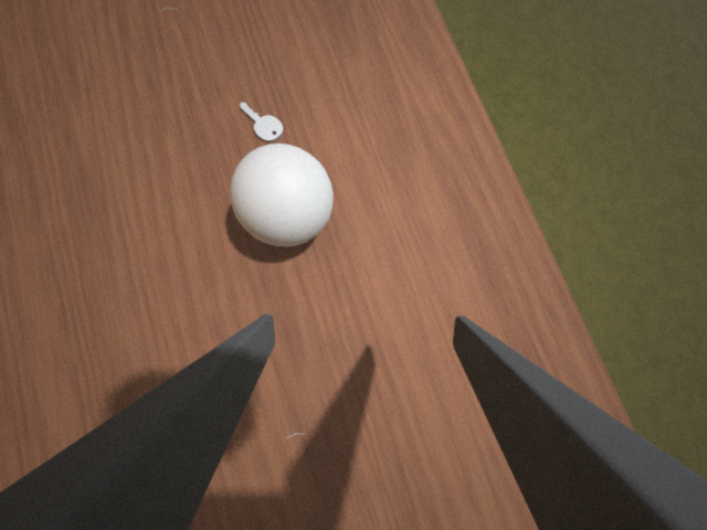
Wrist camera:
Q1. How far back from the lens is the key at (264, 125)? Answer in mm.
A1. 224 mm.

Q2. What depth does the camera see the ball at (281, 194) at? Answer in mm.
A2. 151 mm.

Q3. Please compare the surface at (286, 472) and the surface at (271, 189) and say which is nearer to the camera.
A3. The surface at (271, 189).

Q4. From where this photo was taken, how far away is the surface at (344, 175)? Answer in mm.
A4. 228 mm.

